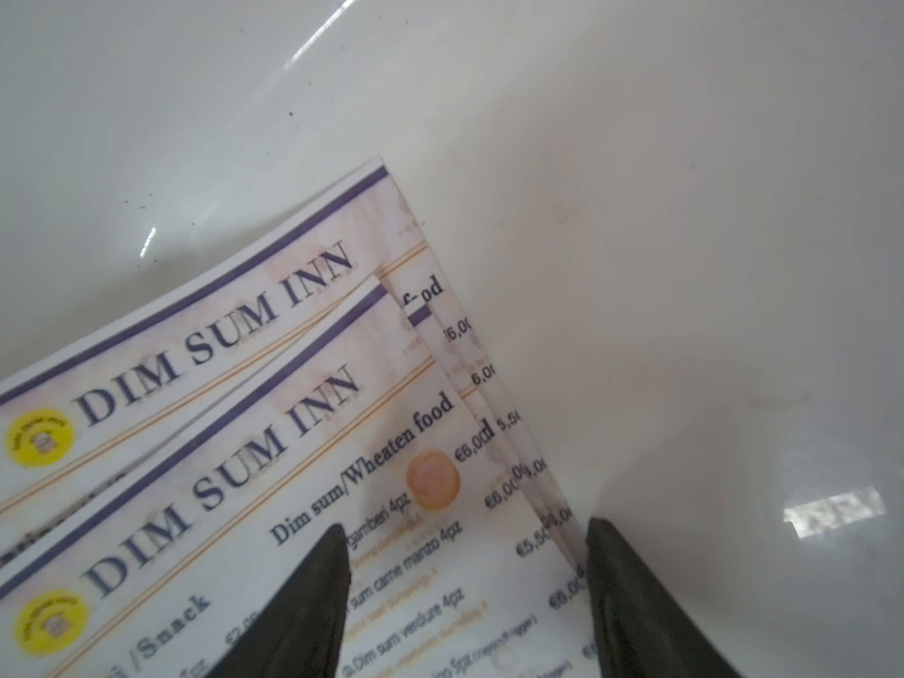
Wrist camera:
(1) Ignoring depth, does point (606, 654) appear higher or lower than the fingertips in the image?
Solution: lower
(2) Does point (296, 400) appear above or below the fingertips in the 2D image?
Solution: above
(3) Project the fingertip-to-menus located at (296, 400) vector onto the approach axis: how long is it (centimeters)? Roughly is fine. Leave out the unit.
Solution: 2
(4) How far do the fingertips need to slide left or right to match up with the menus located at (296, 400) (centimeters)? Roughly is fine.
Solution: left 5
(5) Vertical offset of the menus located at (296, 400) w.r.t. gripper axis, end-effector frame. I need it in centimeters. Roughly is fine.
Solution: up 2
